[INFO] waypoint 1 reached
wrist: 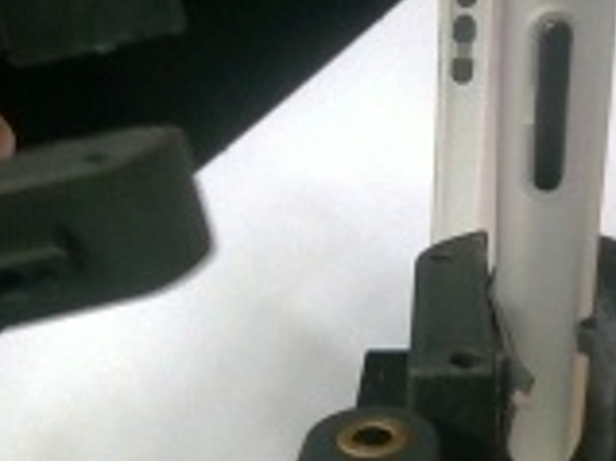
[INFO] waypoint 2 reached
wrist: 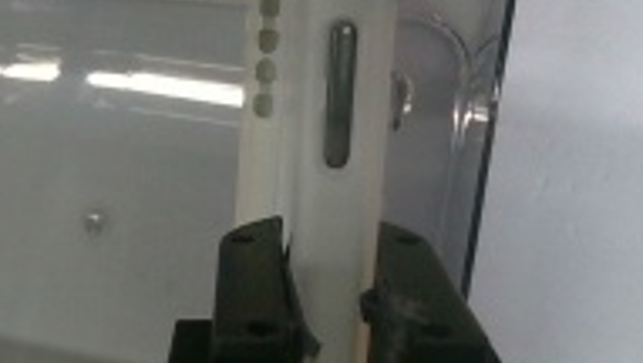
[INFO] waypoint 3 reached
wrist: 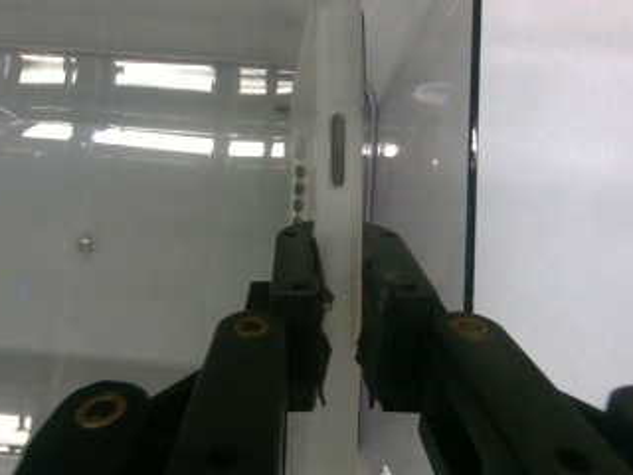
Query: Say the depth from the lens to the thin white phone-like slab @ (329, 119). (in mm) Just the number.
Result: 83
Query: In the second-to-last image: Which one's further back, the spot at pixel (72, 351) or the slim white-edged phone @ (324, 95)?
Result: spot at pixel (72, 351)
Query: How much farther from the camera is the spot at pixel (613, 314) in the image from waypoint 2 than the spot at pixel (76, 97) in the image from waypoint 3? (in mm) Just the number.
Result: 46
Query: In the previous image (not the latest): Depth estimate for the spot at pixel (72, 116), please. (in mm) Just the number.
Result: 249
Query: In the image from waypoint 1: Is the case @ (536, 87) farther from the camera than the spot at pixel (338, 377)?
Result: No
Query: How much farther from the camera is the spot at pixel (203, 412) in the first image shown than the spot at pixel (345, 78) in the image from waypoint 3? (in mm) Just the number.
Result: 258
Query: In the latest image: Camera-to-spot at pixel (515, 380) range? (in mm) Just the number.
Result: 61
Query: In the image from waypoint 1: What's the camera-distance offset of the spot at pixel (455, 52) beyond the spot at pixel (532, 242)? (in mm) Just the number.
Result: 85
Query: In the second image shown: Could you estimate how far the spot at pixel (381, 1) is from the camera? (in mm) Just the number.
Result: 82
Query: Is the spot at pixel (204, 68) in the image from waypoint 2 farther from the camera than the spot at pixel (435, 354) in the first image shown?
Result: Yes
